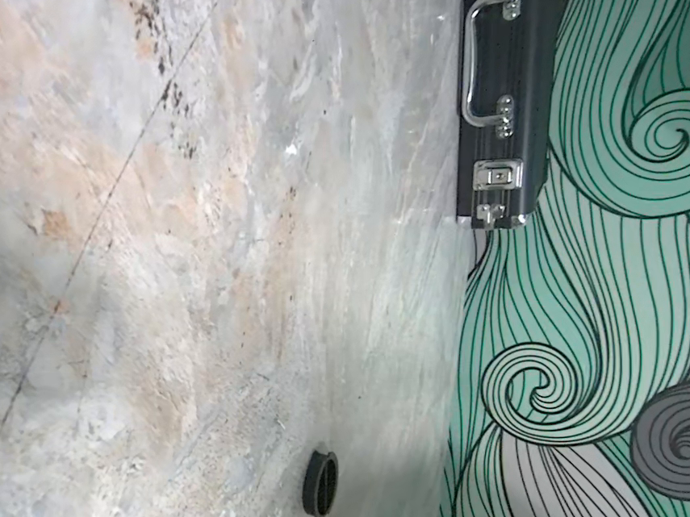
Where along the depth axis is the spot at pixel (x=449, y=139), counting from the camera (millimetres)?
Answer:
Looks like 581 millimetres.
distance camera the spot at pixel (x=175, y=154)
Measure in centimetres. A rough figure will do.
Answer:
Somewhere near 17 centimetres.
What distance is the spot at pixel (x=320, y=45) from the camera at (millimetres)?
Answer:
276 millimetres, roughly.
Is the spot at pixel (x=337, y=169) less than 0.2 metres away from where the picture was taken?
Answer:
No.
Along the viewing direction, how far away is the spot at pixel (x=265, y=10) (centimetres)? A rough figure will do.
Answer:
Depth: 22 centimetres.
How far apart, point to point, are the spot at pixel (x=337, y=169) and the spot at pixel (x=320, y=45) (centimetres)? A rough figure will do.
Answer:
Roughly 6 centimetres.
